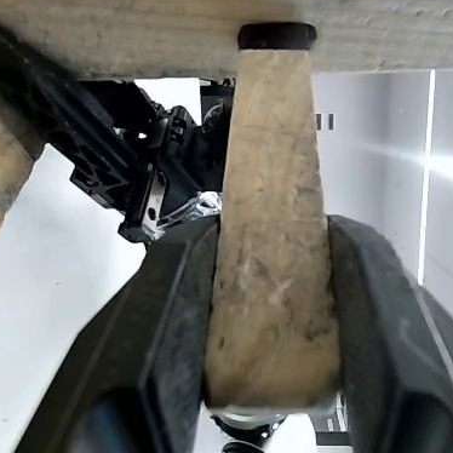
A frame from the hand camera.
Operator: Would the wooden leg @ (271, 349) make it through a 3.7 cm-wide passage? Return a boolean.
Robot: True
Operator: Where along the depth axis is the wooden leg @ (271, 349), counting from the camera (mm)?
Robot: Roughly 76 mm from the viewpoint.
